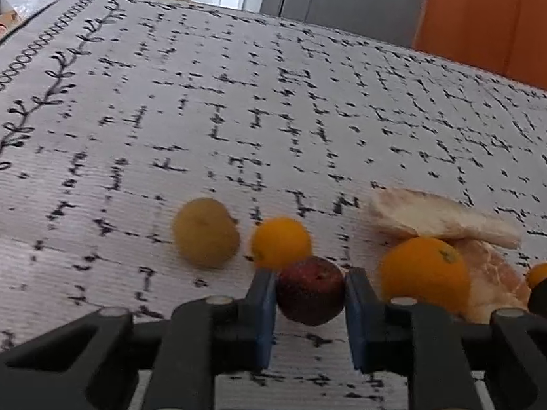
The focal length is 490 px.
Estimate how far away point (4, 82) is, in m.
0.251
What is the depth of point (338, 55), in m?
0.434
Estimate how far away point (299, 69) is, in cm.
38.1
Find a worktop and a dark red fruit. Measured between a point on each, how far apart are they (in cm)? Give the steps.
Worktop: at (187, 120), depth ≈ 27.2 cm
Dark red fruit: at (310, 290), depth ≈ 13.7 cm
Difference across the image ≈ 9.4 cm
Depth difference = 27.2 - 13.7 = 13.5 cm
Distance = √(difference across the image² + depth difference²) = √(9.4² + 13.5²) = 16.5 cm
